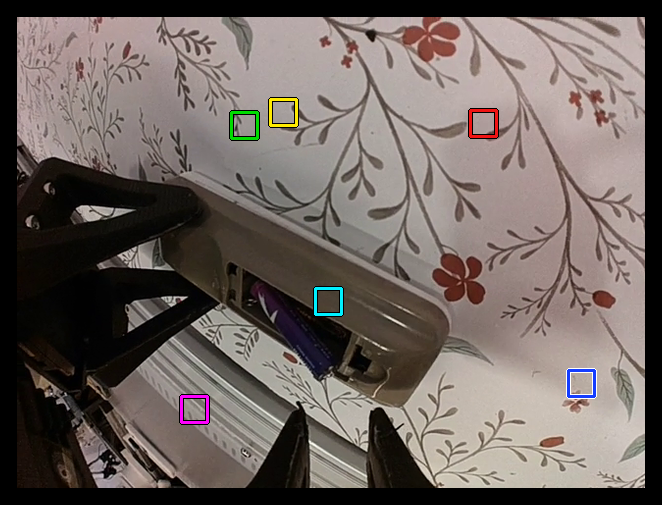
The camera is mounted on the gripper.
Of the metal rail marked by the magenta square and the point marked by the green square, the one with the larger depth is the metal rail marked by the magenta square.
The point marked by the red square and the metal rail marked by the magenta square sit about 0.298 m from each other.
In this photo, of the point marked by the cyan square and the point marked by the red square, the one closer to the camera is the point marked by the red square.
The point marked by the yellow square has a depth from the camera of 0.110 m.
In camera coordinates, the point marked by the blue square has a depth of 0.090 m.
